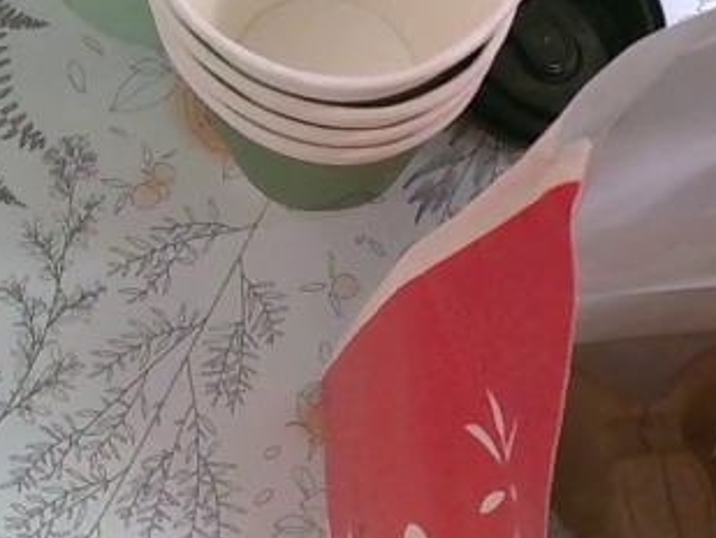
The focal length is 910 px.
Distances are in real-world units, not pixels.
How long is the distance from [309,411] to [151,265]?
3.00 inches

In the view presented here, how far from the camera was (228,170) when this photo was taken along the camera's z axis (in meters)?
0.347

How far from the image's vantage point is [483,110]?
34.1cm

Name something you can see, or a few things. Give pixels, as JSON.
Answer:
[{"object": "bag", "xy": [439, 455]}]

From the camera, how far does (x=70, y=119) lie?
0.347 meters

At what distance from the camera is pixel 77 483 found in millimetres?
321

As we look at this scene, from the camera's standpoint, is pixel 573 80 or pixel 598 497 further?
pixel 573 80

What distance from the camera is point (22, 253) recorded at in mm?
336

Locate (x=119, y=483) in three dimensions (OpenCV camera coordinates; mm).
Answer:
(-80, 74, 322)

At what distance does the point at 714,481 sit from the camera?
27.8cm

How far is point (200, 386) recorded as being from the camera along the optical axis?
33.0cm

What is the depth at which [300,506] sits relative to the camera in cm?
32.4

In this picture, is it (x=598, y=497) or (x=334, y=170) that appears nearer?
(x=334, y=170)

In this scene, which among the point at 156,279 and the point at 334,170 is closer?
the point at 334,170

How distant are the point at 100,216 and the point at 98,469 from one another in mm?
88

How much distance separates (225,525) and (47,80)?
0.561 feet

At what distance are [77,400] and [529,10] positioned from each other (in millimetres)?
218

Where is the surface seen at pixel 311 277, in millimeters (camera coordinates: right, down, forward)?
(-16, 3, 341)
